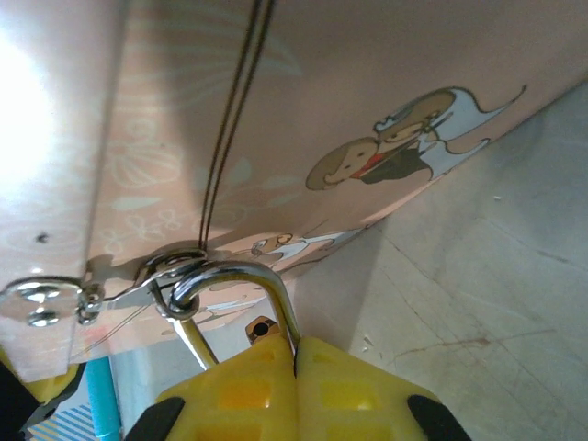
Looking through the camera, the spot at (459, 177) is about 8.0 centimeters away.
As the crow flies, the spot at (64, 410) to the spot at (287, 178) is 71.6 centimeters.
When the spot at (287, 178) and the spot at (101, 381) are compared by distance to the camera, the closer is the spot at (287, 178).
The Euclidean distance from the spot at (459, 177) to the spot at (555, 379) measures 4.3 centimeters.
